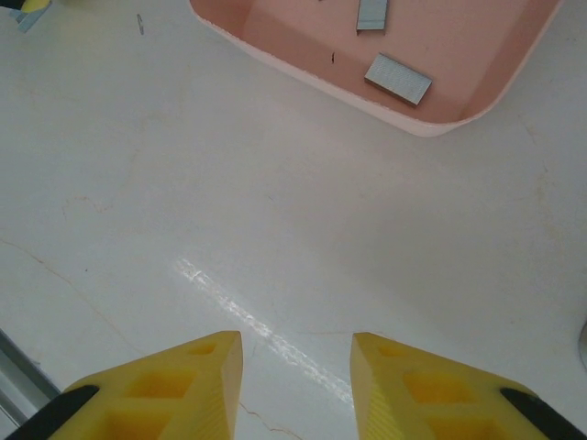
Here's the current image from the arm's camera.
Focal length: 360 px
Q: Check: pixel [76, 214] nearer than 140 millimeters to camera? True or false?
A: false
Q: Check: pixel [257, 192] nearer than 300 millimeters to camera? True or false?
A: true
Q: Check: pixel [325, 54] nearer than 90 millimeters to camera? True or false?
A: false
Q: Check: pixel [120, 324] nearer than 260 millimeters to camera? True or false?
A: true
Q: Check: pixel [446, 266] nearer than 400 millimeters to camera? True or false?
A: true
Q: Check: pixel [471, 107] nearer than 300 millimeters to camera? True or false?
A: true
